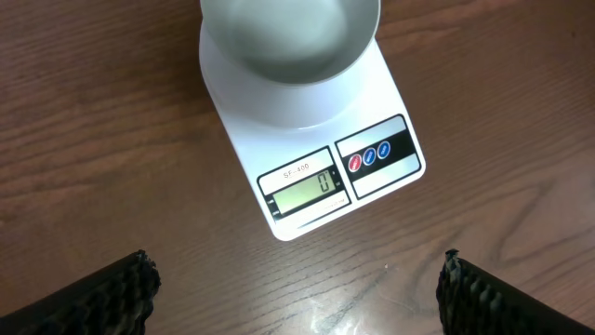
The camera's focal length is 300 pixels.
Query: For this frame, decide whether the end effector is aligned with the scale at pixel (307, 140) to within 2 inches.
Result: Yes.
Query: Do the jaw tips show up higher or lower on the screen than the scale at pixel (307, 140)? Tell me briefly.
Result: In the 2D image, the jaw tips appear lower than the scale at pixel (307, 140).
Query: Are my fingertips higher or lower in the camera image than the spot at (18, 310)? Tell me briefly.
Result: In the camera image, the fingertips appear higher than the spot at (18, 310).
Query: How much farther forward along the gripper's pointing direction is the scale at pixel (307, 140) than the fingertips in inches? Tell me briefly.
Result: About 7 inches, forward only.
